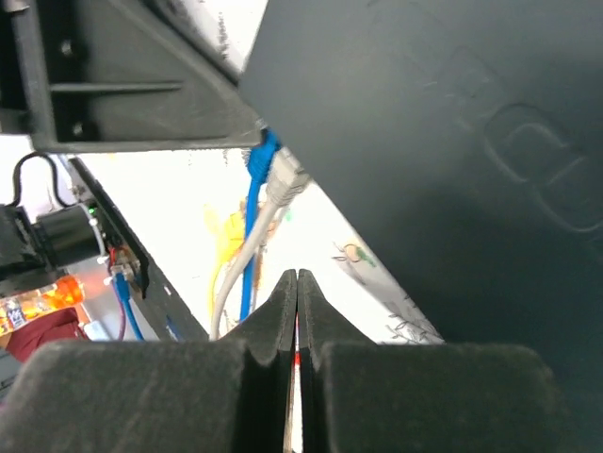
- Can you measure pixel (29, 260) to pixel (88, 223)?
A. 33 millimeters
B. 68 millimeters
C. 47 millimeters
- B
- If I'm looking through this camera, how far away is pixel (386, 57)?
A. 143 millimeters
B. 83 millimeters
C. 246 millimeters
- B
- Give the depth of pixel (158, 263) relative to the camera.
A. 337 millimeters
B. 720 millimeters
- A
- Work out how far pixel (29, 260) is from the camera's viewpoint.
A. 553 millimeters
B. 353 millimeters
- B
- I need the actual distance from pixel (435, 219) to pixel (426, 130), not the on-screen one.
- 21 millimeters
